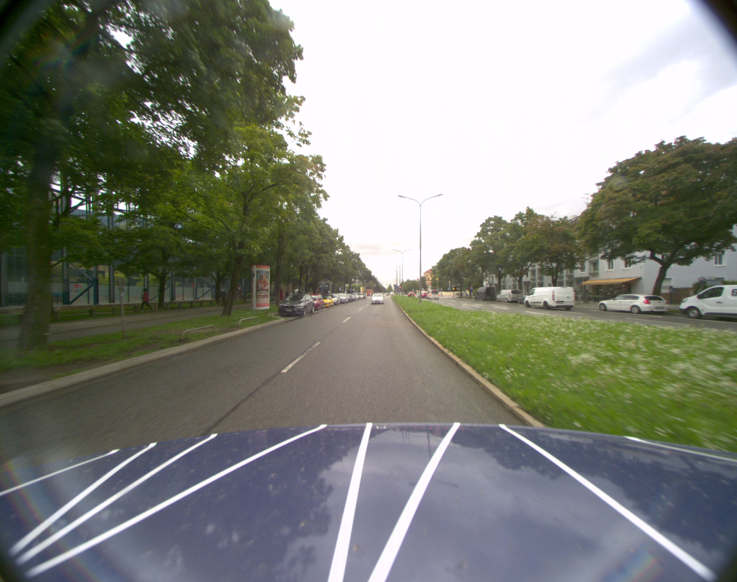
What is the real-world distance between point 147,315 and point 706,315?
33.2 metres

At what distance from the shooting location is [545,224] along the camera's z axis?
31356mm

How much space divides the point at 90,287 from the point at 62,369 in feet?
79.7

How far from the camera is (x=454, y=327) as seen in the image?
374 inches

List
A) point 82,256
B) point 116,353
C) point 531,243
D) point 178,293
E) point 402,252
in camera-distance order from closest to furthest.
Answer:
point 116,353
point 82,256
point 531,243
point 178,293
point 402,252

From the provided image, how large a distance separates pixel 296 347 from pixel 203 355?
2.59 metres

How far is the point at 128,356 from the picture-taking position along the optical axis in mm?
6879

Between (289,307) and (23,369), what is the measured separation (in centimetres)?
1252

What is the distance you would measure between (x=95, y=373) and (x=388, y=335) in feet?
25.8

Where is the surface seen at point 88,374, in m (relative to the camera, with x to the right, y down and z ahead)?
(-5.90, 1.69, 5.41)

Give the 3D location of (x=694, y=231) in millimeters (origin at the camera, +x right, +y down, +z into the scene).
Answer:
(21264, -4108, 16962)

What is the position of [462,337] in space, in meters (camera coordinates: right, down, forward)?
(2.75, 1.28, 7.67)

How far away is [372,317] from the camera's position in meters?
17.5

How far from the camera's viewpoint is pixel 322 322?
14.9 m

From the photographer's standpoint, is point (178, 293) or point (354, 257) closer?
point (178, 293)

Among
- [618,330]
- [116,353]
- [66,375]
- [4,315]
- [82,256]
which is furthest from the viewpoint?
[4,315]

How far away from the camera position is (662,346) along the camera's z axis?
603cm

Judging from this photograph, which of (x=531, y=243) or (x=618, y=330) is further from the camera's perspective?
(x=531, y=243)

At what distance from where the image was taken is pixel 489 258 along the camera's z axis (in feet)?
154

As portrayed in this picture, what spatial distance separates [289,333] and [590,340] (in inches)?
404

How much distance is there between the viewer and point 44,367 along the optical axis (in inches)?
217

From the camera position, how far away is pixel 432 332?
8.98 meters

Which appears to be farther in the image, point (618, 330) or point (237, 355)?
point (618, 330)
